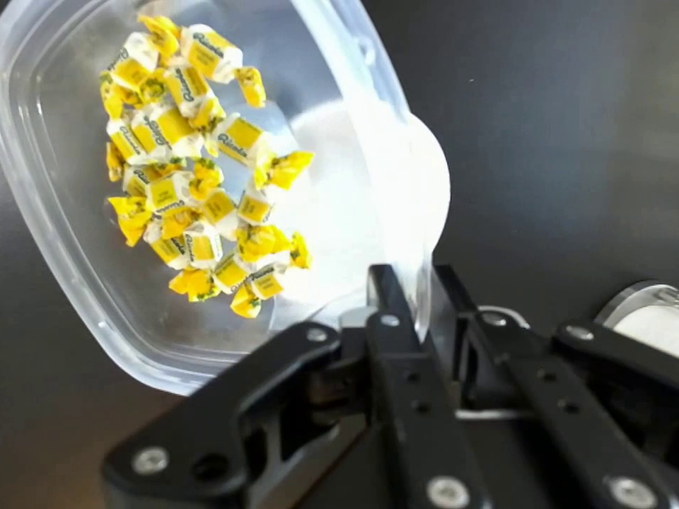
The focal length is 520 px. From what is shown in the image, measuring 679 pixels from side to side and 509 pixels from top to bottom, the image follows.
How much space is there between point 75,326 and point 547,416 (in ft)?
1.291

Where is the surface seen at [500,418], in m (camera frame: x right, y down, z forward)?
(0.030, 0.031, 0.098)

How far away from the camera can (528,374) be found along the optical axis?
0.100 metres

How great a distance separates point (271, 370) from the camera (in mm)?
107

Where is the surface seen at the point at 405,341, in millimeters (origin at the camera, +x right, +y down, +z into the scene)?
(15, 20, 120)

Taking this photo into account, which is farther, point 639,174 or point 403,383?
point 639,174

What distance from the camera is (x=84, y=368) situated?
413mm

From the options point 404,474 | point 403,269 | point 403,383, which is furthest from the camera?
point 403,269

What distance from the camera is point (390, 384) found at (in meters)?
0.096

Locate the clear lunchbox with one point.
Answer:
(56, 244)

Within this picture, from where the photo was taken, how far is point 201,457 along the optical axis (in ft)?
0.277

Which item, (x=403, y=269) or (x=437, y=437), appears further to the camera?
(x=403, y=269)

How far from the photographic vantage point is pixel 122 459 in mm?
83

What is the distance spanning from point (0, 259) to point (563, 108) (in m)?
0.501

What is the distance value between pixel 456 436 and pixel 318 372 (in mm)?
42

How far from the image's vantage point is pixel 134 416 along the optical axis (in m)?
0.444

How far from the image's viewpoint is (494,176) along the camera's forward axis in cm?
50.0

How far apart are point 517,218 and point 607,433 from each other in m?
0.467
